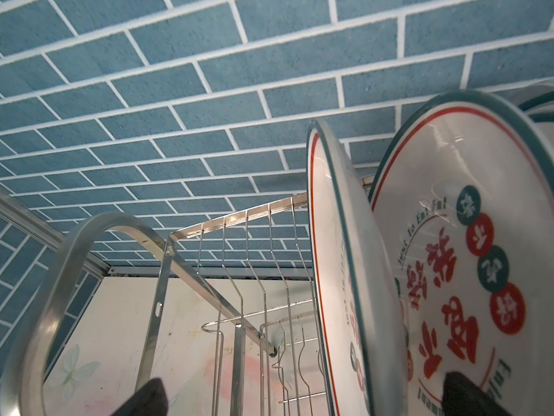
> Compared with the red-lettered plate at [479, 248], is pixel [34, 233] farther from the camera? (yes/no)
yes
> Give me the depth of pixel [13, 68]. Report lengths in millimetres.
Its depth is about 386 millimetres.
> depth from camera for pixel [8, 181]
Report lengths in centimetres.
Maybe 58.0 centimetres.
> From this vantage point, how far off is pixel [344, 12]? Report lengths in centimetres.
It's 26.5 centimetres away.
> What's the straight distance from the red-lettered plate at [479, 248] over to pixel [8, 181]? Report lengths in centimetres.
Around 75.8 centimetres.
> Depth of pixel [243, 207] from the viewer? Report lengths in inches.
Roughly 19.8 inches.
